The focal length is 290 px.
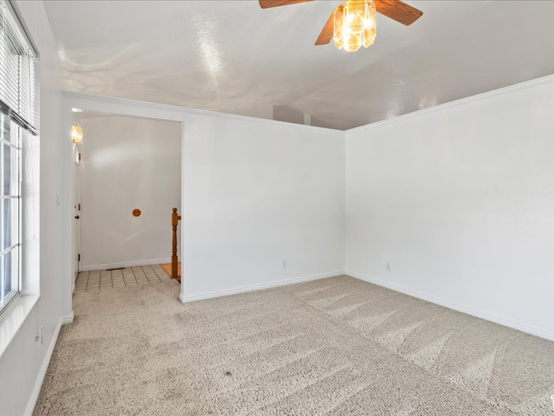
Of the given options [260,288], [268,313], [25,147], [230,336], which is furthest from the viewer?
[260,288]

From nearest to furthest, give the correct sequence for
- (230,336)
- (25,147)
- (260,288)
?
(25,147)
(230,336)
(260,288)

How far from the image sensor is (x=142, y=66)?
9.97 feet

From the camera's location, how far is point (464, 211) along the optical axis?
3.24 meters

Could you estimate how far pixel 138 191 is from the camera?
5186mm

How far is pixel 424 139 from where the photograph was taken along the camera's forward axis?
11.7ft

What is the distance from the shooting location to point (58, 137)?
255 cm

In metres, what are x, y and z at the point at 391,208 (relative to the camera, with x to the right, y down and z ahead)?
(1.52, 0.01, 3.99)

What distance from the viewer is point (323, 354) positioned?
2313mm

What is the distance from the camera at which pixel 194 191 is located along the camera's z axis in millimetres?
3415

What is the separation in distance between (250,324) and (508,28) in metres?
3.52

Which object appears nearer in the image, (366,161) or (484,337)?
(484,337)

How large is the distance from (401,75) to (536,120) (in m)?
1.45

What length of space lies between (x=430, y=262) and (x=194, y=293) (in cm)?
281

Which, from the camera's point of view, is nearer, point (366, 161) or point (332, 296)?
point (332, 296)

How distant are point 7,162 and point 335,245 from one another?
154 inches

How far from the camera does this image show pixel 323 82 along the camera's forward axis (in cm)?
376

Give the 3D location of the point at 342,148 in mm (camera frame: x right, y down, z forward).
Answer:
(1011, -915, 4595)

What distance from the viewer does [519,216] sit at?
284cm

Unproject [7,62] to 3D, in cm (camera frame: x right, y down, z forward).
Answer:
(-133, -72, 140)

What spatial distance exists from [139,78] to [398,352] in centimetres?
379

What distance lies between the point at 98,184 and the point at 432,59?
5104 millimetres

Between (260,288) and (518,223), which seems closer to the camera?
(518,223)
